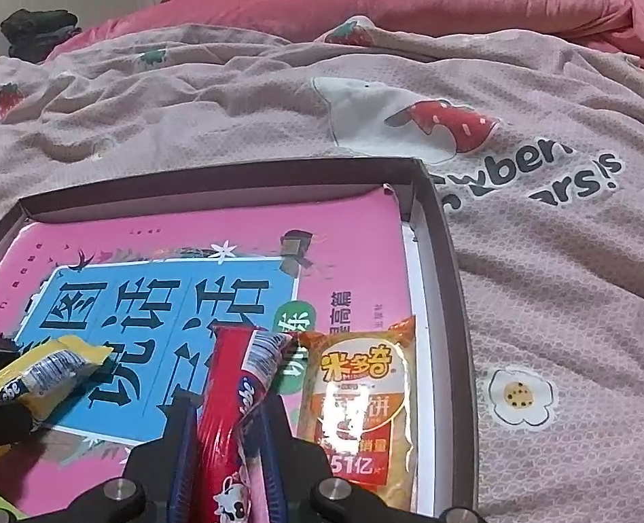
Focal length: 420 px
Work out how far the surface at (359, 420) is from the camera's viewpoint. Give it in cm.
12.9 centimeters
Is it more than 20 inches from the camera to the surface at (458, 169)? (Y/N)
N
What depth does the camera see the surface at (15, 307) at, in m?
0.218 meters
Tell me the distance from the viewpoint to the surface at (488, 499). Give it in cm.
12.4 centimeters
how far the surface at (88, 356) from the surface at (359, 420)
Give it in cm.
13.2 centimeters
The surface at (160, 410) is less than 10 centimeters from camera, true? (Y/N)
N
